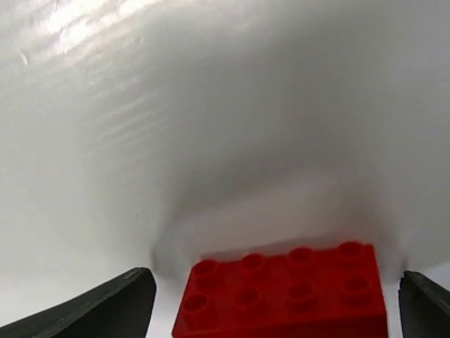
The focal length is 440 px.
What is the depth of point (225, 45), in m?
0.112
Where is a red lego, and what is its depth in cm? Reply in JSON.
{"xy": [302, 306], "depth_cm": 12.7}
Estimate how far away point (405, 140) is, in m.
0.125
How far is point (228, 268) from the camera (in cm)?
15.0
